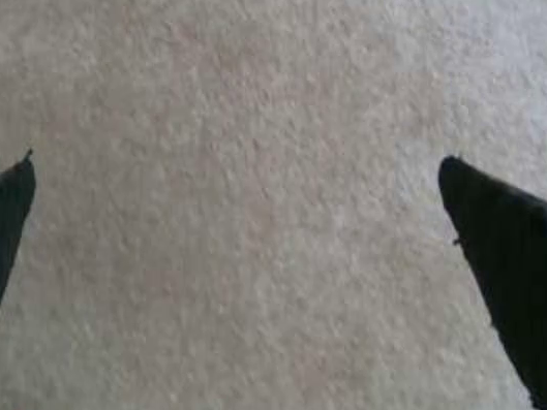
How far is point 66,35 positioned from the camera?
282 millimetres

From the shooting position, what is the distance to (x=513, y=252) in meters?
0.106

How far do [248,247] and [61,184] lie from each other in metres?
0.112

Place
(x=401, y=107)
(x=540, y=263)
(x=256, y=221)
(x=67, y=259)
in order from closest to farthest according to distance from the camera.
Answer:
(x=540, y=263), (x=67, y=259), (x=256, y=221), (x=401, y=107)

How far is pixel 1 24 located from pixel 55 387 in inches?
6.16

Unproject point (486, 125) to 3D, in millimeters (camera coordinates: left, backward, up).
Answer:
(-161, -410, 47)

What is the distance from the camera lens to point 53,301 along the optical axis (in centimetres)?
24.7

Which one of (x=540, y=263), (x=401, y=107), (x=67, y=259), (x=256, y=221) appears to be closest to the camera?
(x=540, y=263)

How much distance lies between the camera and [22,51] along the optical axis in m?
0.267

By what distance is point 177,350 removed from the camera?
0.269 m

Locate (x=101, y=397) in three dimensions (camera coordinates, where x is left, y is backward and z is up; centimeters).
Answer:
(8.7, -24.7, -7.3)

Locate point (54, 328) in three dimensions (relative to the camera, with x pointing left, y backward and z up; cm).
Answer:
(11.2, -24.4, -4.8)

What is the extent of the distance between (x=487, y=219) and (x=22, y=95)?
0.243m

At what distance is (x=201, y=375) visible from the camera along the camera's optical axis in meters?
0.272

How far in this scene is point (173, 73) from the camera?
0.308 meters

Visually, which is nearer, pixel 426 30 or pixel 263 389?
pixel 263 389

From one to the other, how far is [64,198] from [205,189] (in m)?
0.082

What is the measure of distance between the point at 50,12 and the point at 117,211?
0.100m

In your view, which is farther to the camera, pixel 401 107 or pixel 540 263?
pixel 401 107

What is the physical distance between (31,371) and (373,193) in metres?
0.228

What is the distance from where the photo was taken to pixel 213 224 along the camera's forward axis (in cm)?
29.5

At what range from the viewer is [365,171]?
1.154ft

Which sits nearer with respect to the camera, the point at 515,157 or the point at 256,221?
the point at 256,221
